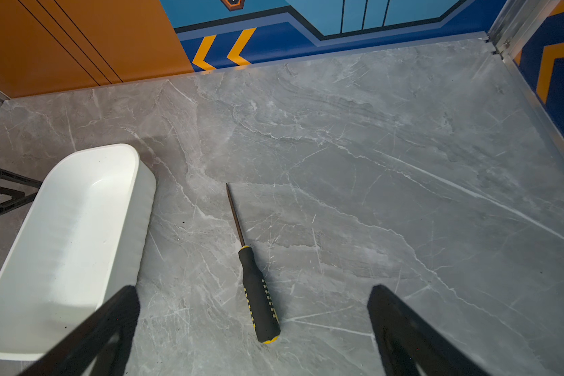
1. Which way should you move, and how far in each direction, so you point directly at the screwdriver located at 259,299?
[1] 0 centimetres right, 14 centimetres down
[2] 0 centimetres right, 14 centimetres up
[1]
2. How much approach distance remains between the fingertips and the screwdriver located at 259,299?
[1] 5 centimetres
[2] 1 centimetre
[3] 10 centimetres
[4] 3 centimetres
[3]
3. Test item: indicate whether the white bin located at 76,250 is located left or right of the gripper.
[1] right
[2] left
[2]
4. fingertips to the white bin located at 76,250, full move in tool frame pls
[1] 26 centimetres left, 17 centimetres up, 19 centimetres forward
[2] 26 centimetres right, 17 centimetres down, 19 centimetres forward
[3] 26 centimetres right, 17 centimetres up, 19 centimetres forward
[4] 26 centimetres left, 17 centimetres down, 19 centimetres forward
[4]
